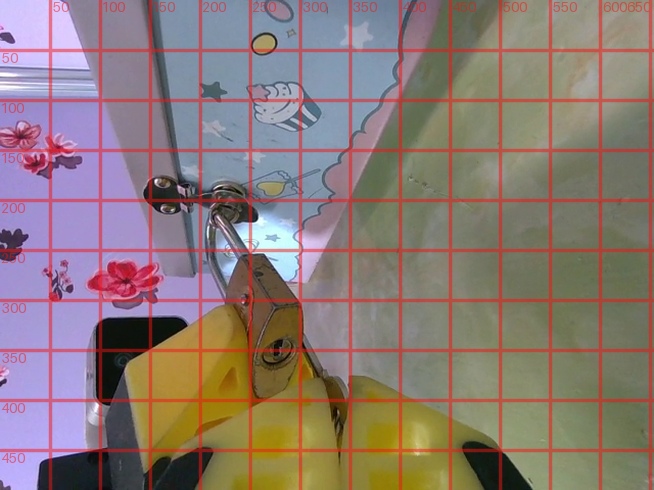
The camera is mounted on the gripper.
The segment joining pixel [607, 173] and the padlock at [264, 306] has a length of 79 millimeters.
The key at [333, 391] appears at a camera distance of 84 millimeters.
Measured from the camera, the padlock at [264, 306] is 96 millimeters away.
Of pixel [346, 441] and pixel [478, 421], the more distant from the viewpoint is pixel [478, 421].
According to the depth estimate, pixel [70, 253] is 674 millimeters from the camera.
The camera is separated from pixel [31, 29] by 639 millimeters.
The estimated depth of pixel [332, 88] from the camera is 105 millimeters.
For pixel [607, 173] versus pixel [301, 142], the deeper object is pixel [301, 142].
